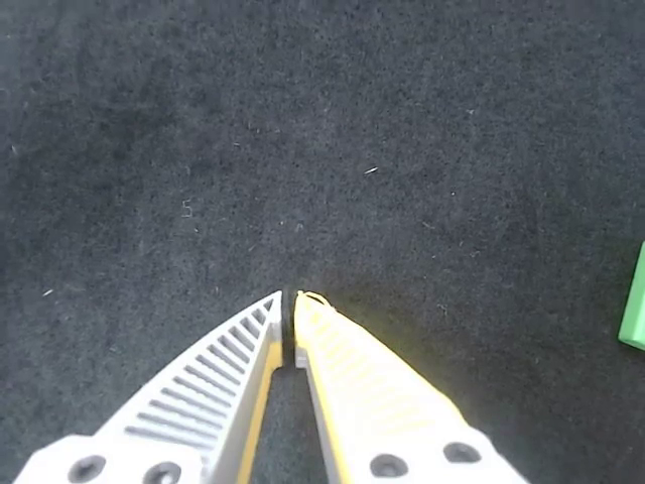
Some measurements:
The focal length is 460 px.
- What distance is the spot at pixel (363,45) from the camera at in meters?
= 0.165
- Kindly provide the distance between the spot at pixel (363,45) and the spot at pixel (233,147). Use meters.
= 0.059
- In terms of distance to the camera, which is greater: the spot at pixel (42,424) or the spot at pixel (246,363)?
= spot at pixel (42,424)
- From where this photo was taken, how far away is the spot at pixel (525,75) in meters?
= 0.162
